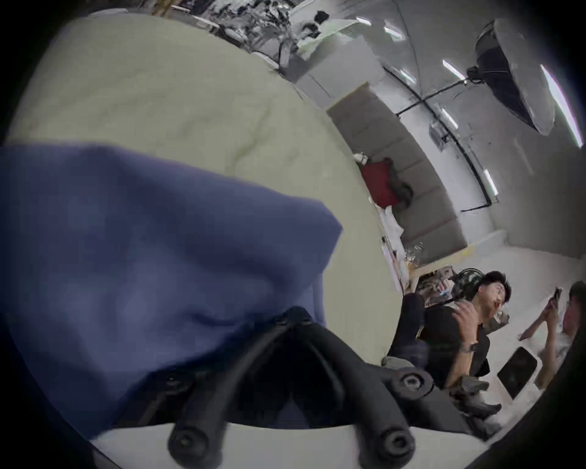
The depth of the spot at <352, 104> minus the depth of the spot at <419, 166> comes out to 16 cm.
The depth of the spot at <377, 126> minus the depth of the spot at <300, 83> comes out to -140 cm.
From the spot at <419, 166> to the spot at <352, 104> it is 54 cm.
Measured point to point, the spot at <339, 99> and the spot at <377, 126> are 34 cm apart.
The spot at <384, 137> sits 74 cm from the camera.
